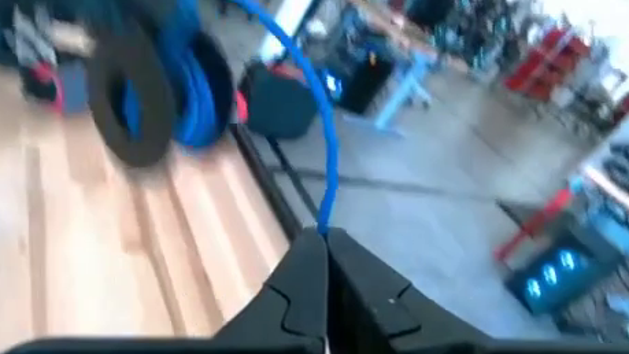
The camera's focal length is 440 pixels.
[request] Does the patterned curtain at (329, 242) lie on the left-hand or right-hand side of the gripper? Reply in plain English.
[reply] This image doesn't seem to have a patterned curtain in it.
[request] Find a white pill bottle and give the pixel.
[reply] No white pill bottle in view, so I can't say.
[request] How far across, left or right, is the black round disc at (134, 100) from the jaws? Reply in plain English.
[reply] About 0.079 metres to the left.
